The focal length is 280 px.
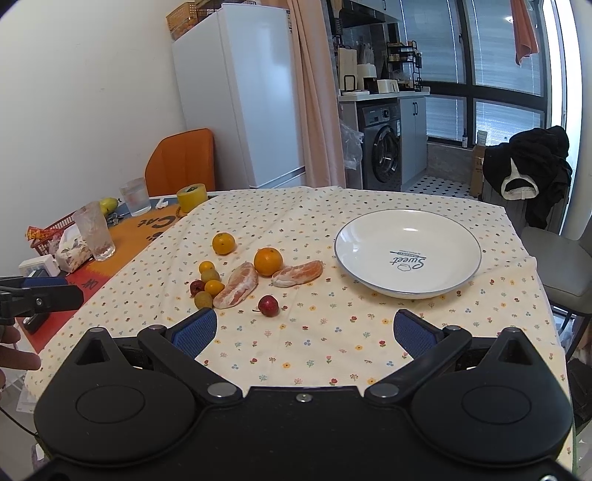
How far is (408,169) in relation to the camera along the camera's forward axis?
7.612 feet

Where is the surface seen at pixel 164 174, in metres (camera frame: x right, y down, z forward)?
(-0.732, -0.364, 1.281)

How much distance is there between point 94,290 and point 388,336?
0.52m

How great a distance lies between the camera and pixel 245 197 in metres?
0.69

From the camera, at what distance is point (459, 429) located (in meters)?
0.04

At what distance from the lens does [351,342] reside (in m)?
0.28

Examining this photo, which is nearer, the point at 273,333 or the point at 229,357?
the point at 229,357

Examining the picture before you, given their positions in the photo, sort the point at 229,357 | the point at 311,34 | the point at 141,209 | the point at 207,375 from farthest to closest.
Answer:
the point at 311,34
the point at 141,209
the point at 229,357
the point at 207,375

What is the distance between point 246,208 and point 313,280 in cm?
31.7

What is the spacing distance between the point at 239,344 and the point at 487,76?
9.493 ft

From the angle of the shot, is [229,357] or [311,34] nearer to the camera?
[229,357]

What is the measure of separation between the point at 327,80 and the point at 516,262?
4.126 ft

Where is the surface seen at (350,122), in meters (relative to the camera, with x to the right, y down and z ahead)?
(0.295, -0.774, 1.623)

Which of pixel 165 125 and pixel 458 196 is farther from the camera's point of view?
pixel 458 196

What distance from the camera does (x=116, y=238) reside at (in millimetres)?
616

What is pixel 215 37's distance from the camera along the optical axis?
0.88 metres

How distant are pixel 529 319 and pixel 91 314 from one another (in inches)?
25.65

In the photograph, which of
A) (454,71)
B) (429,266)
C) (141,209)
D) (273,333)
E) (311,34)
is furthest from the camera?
(454,71)

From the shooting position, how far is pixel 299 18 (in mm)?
1017

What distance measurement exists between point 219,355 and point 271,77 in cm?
117.3

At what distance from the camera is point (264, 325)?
1.033 feet

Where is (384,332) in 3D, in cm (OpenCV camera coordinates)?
(9.0, 9.8, 28.7)

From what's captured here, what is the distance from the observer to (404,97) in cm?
195.6
